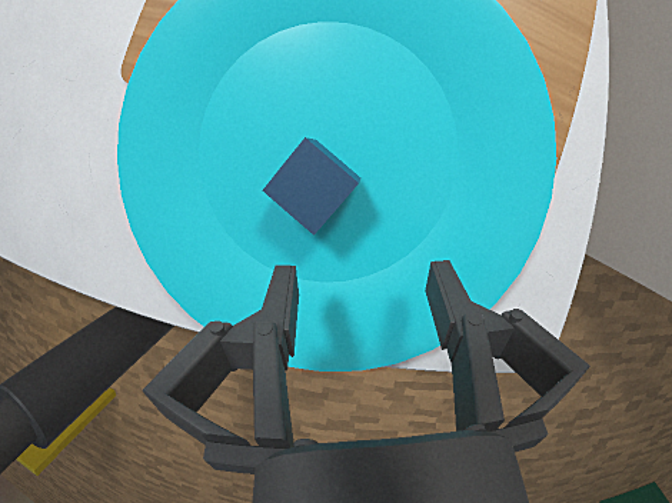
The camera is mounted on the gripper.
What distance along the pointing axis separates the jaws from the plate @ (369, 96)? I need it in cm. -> 6.3 cm
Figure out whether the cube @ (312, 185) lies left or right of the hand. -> left
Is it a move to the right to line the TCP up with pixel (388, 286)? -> yes
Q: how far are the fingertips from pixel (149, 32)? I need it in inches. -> 7.0 in
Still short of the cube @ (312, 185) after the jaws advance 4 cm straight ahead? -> no
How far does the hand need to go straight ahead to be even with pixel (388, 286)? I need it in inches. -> 1.0 in
